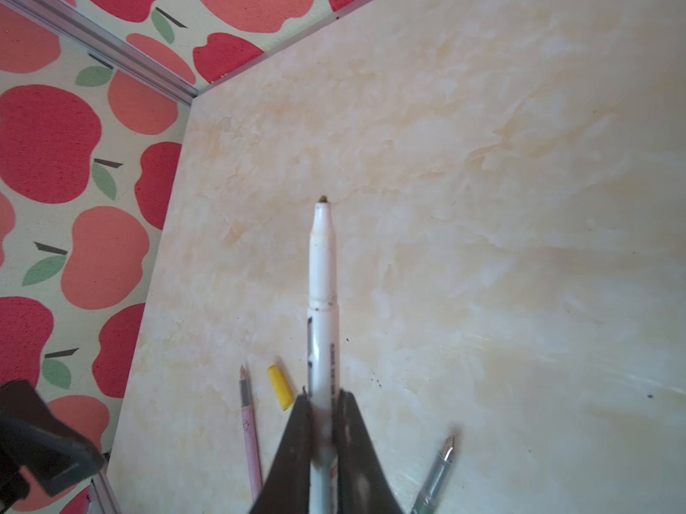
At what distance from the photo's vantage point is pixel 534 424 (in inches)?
7.07

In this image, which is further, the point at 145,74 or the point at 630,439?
the point at 145,74

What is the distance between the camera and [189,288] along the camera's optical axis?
0.45m

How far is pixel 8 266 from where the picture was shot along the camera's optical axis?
430mm

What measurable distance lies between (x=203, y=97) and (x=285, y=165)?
332 millimetres

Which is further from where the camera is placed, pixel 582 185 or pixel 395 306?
pixel 395 306

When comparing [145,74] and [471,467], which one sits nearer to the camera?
[471,467]

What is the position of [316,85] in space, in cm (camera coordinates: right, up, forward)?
(-3.3, 19.8, 34.3)

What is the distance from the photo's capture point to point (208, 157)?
486 mm

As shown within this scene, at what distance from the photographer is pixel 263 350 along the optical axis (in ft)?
1.07

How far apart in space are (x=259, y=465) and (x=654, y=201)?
366 millimetres

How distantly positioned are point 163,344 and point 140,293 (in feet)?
0.61

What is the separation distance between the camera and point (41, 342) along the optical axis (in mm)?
472

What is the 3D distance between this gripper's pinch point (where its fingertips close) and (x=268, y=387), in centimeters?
24.2

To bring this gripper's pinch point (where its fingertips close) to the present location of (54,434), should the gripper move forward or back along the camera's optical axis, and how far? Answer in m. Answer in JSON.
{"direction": "forward", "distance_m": 0.040}

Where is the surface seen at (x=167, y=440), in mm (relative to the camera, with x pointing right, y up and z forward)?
(-257, -251, 413)

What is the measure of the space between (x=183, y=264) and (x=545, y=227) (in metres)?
0.49

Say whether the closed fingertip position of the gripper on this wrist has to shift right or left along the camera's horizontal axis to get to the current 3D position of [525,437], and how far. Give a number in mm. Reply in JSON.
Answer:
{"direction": "right", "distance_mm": 114}

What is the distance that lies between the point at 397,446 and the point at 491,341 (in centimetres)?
10.2

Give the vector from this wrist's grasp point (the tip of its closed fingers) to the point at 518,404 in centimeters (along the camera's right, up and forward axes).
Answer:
(11.3, -3.7, 8.9)

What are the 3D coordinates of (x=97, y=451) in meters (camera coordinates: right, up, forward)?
(-0.122, -0.090, 0.137)

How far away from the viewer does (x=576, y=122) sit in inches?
7.41

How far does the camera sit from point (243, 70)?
49.0cm

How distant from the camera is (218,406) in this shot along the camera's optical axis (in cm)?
35.6

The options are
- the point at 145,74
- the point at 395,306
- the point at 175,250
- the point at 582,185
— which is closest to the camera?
the point at 582,185

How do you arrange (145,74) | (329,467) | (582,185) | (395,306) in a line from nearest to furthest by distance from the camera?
(329,467), (582,185), (395,306), (145,74)

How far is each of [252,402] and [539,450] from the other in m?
0.26
